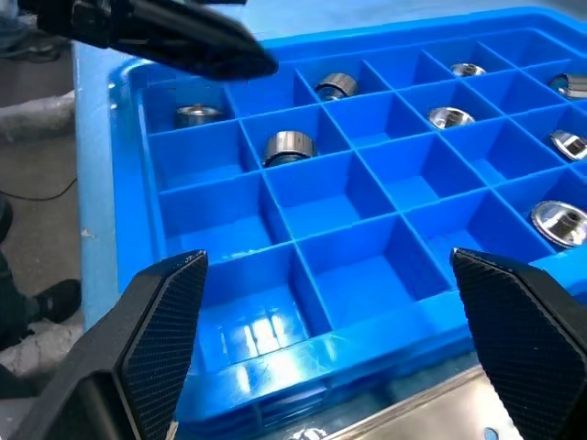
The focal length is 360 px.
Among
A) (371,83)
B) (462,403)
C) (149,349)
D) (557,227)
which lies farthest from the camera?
(371,83)

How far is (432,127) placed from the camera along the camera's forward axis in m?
0.224

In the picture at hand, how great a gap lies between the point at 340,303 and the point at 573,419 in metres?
0.127

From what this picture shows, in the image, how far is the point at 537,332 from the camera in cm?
6.9

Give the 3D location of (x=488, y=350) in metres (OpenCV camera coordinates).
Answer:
(0.048, 0.031, 0.085)

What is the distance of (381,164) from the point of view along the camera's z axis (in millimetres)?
224

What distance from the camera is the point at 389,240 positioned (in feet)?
0.625

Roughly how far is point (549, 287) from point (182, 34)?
17.2 centimetres

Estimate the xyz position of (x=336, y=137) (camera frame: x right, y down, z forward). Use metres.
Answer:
(0.031, -0.051, 0.225)

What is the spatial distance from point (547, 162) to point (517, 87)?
3.23 inches

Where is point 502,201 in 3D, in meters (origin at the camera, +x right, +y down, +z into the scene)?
(0.110, -0.009, 0.183)

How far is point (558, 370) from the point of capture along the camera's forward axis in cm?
6.3

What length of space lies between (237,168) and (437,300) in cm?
15.7

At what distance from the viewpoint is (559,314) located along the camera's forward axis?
2.60 inches

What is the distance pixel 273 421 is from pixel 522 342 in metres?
0.097

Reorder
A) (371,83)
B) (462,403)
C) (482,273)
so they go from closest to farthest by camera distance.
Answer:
(482,273)
(462,403)
(371,83)

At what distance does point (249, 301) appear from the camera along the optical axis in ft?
0.600

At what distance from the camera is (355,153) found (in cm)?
20.6

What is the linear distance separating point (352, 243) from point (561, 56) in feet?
0.785

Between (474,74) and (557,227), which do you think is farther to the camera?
(474,74)

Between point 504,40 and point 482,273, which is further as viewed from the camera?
point 504,40

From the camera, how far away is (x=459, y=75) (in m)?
0.278
